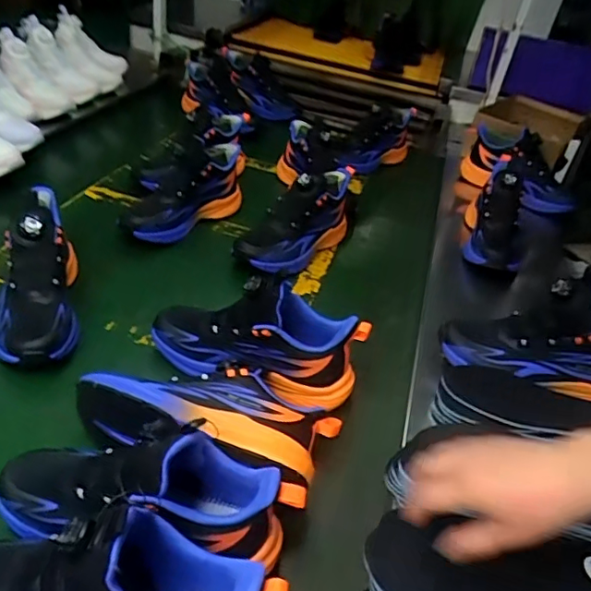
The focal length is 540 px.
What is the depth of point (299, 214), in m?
0.836
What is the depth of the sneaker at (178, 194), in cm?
90.5
